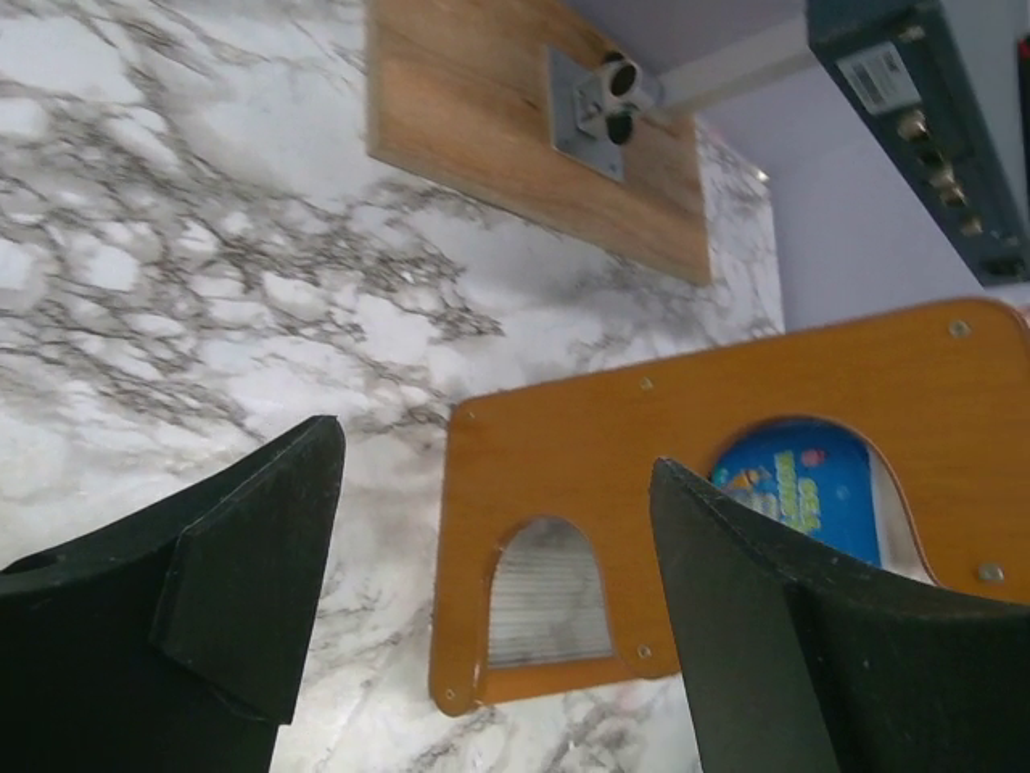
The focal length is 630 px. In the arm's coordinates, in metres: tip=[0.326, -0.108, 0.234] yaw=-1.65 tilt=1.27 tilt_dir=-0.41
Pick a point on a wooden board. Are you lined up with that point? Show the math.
Wooden board: at (459, 119)
Where the gripper would land if it went straight down: (174, 517)
Error right in the picture ≈ 0.147 m
Error up in the picture ≈ 0.288 m
Picture right, in the arm's axes = (cos(yaw), sin(yaw)) = (cos(-1.65), sin(-1.65)) = (-0.079, -0.997)
Picture up, in the arm's axes = (-sin(yaw), cos(yaw)) = (0.997, -0.079)
Move = error right × picture right + error up × picture up = 0.147 × (-0.079, -0.997) + 0.288 × (0.997, -0.079) = (0.276, -0.169) m
Target = tip + move = (0.326, -0.108) + (0.276, -0.169) = (0.602, -0.277) m
Length of the move = √(0.276² + (-0.169)²) = 0.324 m
Lined up (within 0.02 m)? 0.324 ≥ 0.02, so no
